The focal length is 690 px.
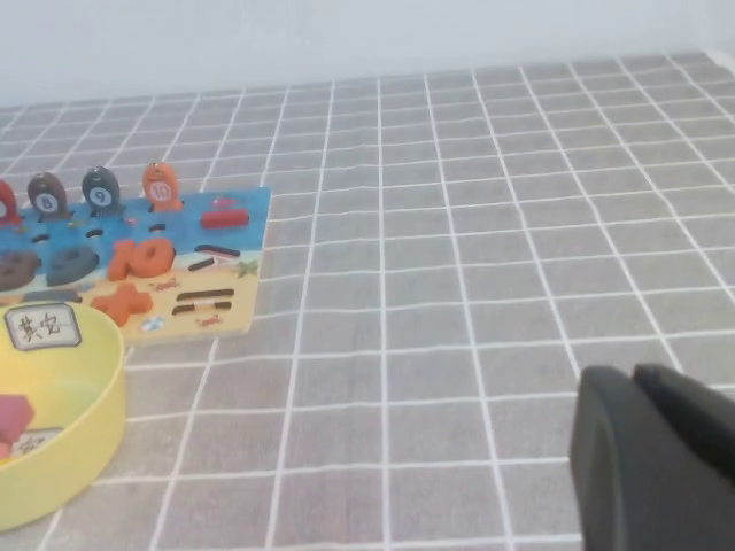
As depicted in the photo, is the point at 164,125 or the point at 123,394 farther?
the point at 164,125

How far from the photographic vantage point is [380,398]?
343 millimetres

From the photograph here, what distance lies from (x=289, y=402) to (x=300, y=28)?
1.630 ft

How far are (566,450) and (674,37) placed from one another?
1.873 feet

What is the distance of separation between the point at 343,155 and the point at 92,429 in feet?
1.145

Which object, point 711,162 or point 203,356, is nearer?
point 203,356

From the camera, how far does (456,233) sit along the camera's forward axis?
46.4cm

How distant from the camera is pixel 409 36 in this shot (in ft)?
2.374

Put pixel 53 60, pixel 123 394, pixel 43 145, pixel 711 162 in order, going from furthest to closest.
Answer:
pixel 53 60
pixel 43 145
pixel 711 162
pixel 123 394

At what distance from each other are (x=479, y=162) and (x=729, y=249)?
19.6cm

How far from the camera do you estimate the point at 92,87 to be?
0.765 m

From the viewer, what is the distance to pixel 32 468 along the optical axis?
0.279 metres

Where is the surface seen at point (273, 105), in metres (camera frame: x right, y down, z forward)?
(-0.085, -0.180, 0.701)

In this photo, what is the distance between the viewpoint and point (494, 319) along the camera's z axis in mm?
386

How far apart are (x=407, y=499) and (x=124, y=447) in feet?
0.456

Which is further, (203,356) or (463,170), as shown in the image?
(463,170)

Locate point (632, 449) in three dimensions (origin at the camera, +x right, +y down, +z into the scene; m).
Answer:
(0.033, 0.020, 0.085)

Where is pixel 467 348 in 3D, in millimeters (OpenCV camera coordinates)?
(58, 35, 368)

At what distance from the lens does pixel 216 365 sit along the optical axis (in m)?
0.377

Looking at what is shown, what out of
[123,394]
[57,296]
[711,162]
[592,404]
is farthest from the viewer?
[711,162]

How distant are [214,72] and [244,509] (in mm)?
567

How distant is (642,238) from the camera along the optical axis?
0.439 m

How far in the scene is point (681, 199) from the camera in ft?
1.553
